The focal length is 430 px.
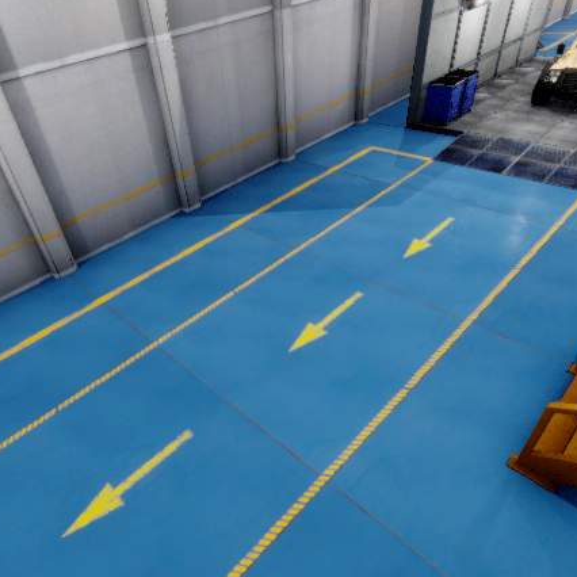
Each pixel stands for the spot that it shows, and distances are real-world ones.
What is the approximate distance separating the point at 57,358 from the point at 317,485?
205 inches

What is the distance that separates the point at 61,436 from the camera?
20.2 feet

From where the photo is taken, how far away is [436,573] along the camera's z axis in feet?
15.6

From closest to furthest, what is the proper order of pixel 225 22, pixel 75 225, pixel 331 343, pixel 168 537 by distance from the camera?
pixel 168 537, pixel 331 343, pixel 75 225, pixel 225 22

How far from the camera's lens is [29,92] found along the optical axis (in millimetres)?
8050

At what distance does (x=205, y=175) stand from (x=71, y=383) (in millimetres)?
7122

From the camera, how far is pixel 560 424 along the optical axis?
6.03m

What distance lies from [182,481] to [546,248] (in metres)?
8.50

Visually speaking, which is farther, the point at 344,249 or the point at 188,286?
the point at 344,249

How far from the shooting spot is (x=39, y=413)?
6514 mm

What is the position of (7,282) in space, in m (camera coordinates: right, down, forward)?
(-6.20, -0.13, 8.89)

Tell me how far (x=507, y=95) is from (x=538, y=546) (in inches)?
645

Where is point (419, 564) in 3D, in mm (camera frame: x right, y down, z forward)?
(1424, 3076, 4820)

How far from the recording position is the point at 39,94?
26.9 ft

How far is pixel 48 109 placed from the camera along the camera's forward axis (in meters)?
8.41

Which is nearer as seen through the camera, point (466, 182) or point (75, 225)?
point (75, 225)

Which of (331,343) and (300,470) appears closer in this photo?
(300,470)

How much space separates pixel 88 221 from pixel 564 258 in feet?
33.5

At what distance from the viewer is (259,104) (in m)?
12.7

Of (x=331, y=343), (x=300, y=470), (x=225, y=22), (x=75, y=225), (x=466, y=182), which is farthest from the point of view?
(x=466, y=182)

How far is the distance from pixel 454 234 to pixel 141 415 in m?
7.70

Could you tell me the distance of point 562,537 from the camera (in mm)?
5078

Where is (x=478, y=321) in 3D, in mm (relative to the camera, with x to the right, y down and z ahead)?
(3239, 615, 7957)
